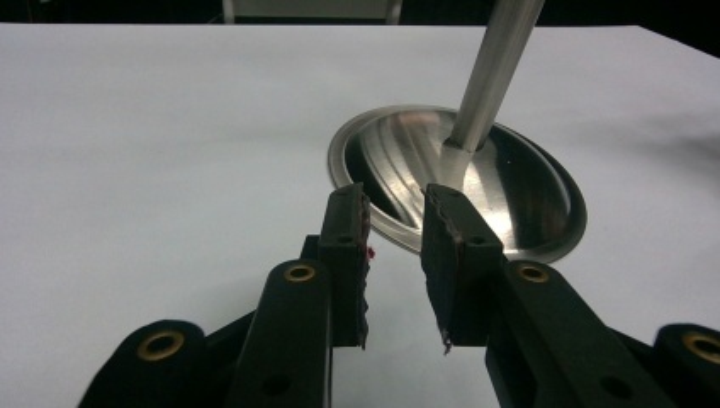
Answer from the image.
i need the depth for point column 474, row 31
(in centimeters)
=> ~44 centimeters
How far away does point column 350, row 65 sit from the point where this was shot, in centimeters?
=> ~31 centimeters
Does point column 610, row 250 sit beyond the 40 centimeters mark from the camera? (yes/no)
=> no
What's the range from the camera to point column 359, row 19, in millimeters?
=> ~1698 millimeters
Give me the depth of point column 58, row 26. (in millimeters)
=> ~288 millimeters
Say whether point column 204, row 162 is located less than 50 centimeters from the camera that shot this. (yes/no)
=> yes
